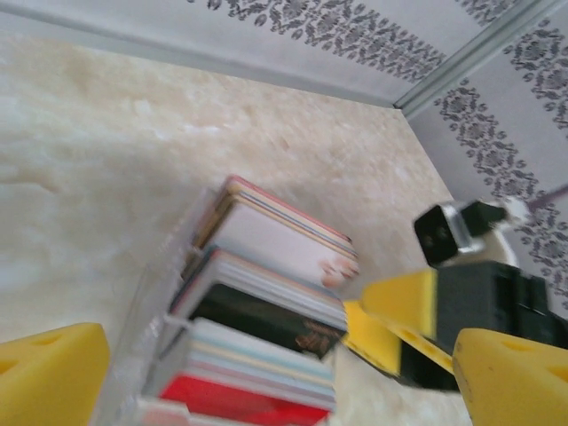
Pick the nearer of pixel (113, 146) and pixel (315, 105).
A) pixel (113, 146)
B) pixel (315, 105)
A) pixel (113, 146)

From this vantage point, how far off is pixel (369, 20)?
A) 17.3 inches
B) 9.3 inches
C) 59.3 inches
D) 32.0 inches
A) 17.3 inches

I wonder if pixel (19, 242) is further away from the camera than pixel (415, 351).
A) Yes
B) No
B) No

